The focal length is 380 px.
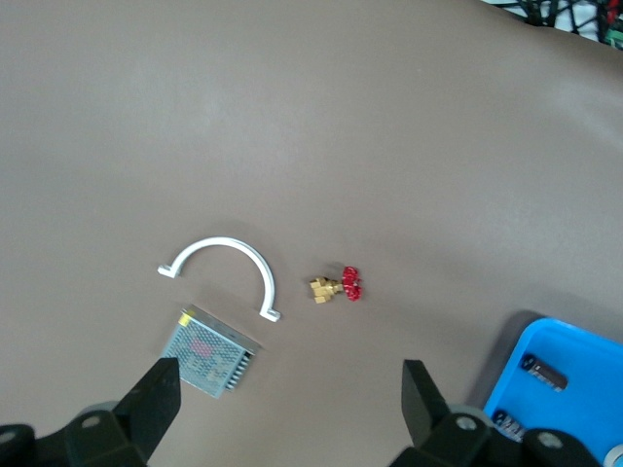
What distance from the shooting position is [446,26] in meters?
0.530

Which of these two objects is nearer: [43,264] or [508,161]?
[508,161]

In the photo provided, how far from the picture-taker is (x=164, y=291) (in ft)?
2.004

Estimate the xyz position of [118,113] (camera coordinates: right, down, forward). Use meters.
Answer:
(-0.302, -0.191, 0.575)

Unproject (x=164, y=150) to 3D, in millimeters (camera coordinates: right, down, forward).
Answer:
(-231, -135, 579)

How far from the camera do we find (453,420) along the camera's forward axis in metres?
0.106

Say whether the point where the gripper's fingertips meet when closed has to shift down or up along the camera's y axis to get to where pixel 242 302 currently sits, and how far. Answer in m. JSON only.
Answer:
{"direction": "down", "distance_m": 0.041}

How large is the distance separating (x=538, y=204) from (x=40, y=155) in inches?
30.38

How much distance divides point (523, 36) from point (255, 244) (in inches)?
19.30

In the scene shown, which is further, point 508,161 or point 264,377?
point 264,377

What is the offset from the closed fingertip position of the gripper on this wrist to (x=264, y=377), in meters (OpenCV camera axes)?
(-0.073, 0.169, 0.455)

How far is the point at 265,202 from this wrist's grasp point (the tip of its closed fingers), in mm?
437

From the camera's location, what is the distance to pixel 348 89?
551mm

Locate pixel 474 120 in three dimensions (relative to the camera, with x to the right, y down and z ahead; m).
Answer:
(0.232, -0.171, 0.545)

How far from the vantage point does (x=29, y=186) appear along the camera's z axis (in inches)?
23.60

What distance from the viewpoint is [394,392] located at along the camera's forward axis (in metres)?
0.610

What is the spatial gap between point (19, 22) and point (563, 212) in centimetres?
86.0

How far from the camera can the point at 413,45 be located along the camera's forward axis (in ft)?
1.761

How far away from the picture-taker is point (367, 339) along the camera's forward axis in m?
0.600

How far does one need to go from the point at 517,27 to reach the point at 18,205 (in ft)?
2.642

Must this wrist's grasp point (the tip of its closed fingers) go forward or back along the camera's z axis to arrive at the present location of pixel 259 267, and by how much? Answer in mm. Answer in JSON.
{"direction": "forward", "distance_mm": 406}

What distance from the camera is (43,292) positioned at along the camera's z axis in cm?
62.3

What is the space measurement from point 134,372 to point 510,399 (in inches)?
24.33

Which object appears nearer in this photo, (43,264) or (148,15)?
(148,15)

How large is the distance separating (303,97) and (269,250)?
0.236 metres
